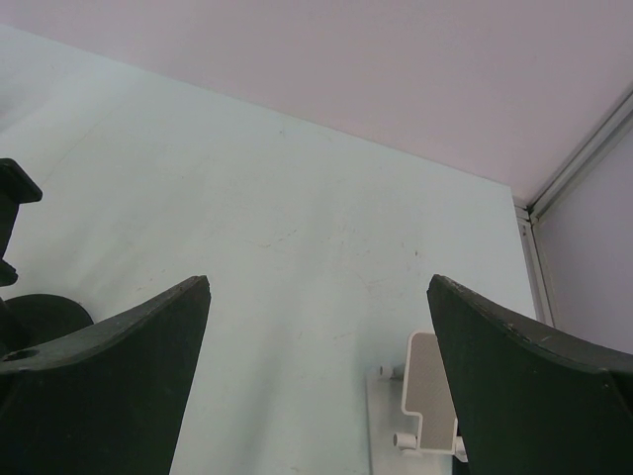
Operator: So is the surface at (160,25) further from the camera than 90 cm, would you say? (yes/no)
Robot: No.
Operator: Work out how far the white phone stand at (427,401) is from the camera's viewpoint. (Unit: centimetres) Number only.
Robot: 30.9
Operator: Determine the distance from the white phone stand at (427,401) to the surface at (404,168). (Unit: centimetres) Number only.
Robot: 43.5
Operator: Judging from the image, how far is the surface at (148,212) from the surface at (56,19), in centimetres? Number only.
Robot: 45.4
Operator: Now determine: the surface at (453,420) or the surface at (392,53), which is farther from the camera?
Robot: surface at (392,53)
